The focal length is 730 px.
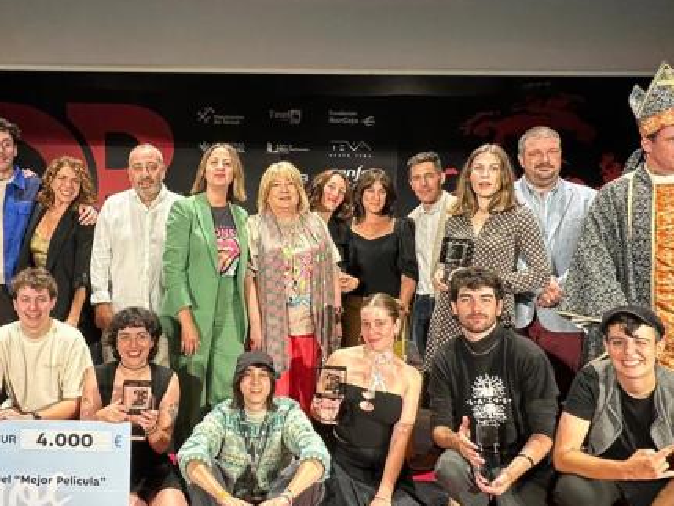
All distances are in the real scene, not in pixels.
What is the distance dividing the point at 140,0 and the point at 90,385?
3461mm

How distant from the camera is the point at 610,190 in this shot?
10.5 feet

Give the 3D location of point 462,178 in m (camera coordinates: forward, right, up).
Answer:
(3.53, 0.56, 0.35)

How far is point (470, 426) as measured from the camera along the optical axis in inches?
115

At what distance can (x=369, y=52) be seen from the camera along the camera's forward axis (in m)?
5.52

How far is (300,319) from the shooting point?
352 cm

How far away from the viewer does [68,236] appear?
3743 mm

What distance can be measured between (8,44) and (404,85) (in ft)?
9.97

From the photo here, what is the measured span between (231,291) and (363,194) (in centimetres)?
105

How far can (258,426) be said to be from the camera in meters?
2.75

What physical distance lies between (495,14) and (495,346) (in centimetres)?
342

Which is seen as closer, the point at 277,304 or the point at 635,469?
the point at 635,469

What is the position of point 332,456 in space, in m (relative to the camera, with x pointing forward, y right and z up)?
(3.08, -0.03, -0.84)

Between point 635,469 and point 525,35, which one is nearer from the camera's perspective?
point 635,469

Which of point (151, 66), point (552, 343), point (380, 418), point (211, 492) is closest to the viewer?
point (211, 492)

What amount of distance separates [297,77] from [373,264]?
226 cm

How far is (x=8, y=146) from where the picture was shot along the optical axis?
146 inches

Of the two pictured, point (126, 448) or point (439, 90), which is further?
point (439, 90)

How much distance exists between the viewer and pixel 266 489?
2.70 m

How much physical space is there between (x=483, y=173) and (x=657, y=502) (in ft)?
4.77

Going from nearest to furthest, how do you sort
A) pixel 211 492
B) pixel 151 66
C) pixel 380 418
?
pixel 211 492
pixel 380 418
pixel 151 66

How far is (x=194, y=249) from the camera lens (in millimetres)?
3401

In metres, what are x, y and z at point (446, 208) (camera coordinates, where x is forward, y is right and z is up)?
(4.08, 0.56, 0.24)
